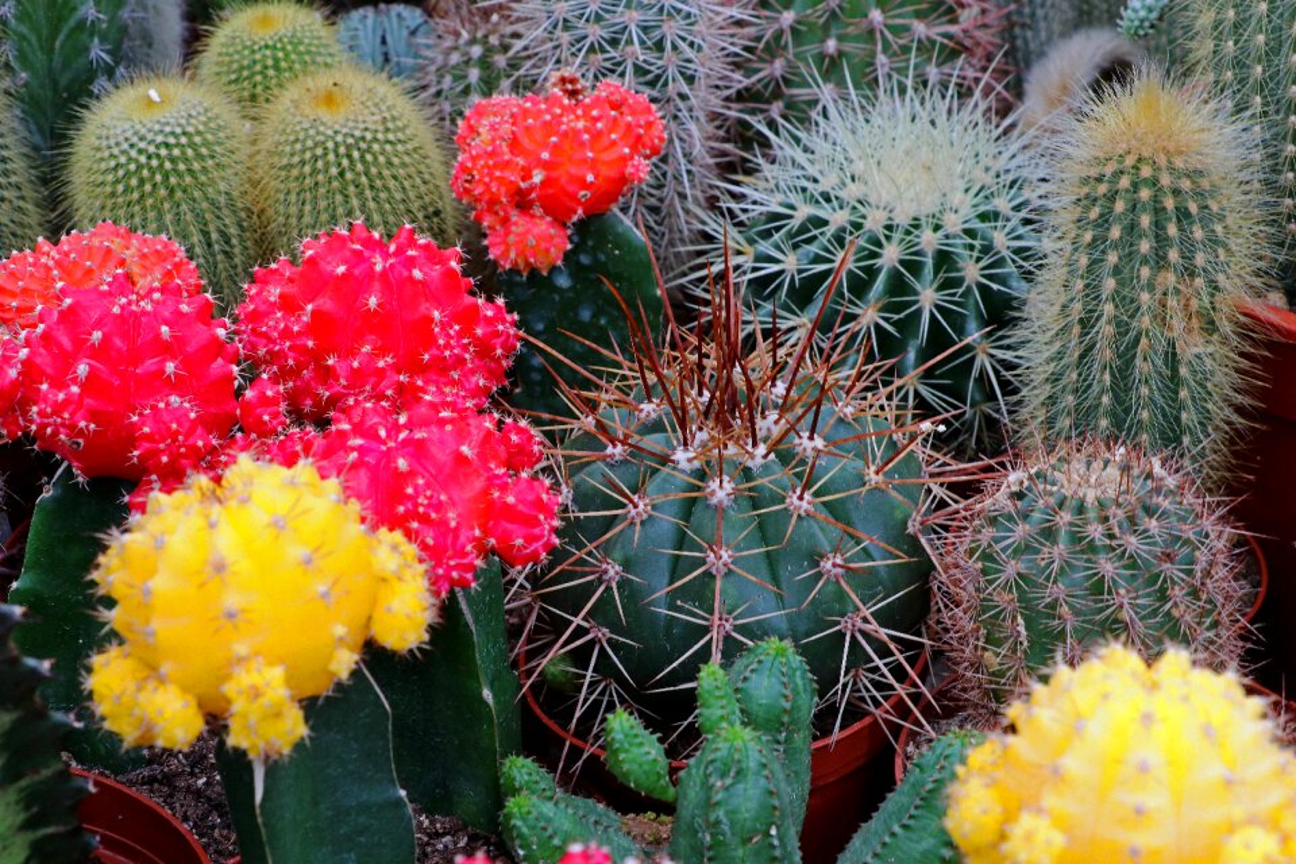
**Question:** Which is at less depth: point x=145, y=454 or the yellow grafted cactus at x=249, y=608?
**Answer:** Of the yellow grafted cactus at x=249, y=608 and point x=145, y=454, the one nearer the lens is the yellow grafted cactus at x=249, y=608.

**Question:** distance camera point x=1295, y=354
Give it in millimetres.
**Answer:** The depth of point x=1295, y=354 is 431 mm.

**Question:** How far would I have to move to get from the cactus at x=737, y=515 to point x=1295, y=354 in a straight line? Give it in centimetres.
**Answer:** A string stretched from the cactus at x=737, y=515 to point x=1295, y=354 would measure 15.0 cm.

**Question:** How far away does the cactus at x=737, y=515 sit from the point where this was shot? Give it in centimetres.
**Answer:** Along the camera's viewing axis, the cactus at x=737, y=515 is 37.0 cm out.

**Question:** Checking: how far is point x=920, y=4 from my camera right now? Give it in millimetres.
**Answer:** From the lens, point x=920, y=4 is about 528 mm away.

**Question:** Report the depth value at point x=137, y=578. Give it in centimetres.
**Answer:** The range from the camera to point x=137, y=578 is 28.4 cm.

